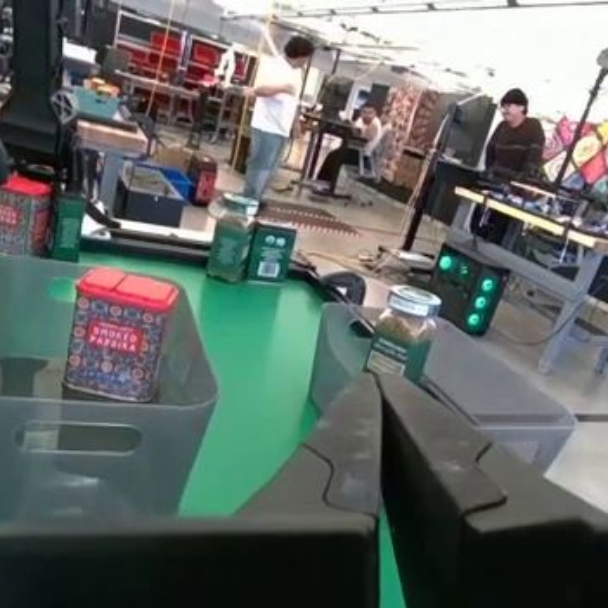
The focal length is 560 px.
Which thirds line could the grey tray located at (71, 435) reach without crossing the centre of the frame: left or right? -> Left
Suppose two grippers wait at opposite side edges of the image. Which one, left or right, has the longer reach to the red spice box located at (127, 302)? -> Right
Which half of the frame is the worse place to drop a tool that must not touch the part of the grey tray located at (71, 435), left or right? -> Left
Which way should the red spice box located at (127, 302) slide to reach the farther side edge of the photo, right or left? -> Right
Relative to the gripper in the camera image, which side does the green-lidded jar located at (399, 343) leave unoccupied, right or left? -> Left
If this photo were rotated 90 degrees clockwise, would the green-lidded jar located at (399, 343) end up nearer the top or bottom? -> Bottom
